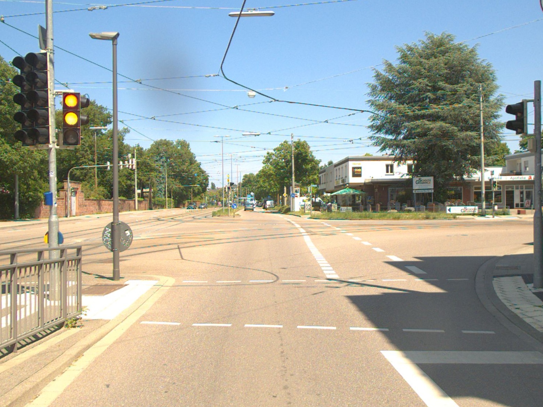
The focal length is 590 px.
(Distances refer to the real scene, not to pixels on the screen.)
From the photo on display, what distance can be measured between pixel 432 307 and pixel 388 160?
69.6 meters

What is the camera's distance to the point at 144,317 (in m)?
8.12

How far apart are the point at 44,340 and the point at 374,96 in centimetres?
6185

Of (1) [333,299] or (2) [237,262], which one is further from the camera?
(2) [237,262]

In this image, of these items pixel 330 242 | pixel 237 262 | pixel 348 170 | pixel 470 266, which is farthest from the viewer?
pixel 348 170

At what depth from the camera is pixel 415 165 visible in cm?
6601

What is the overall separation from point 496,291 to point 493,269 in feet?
10.0

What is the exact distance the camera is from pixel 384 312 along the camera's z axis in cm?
850

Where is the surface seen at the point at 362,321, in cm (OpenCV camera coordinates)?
(122, 152, 796)

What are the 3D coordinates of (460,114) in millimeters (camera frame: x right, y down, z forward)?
(18757, -8360, 58416)

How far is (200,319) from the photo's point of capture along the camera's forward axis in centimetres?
803

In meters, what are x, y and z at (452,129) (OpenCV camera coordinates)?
(17.84, -6.98, 58.13)

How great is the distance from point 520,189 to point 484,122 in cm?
1497

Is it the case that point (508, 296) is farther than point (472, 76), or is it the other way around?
point (472, 76)

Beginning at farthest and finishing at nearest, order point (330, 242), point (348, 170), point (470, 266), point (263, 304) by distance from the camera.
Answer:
point (348, 170), point (330, 242), point (470, 266), point (263, 304)

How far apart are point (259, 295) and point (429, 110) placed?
2114 inches

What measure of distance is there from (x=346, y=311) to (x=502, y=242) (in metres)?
14.2

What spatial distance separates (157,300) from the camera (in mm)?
9547

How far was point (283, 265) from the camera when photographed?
14450mm

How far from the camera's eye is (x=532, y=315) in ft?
26.5

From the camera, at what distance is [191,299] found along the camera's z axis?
967cm

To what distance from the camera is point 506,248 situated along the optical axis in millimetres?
18638

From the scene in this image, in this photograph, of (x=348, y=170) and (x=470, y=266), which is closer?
(x=470, y=266)
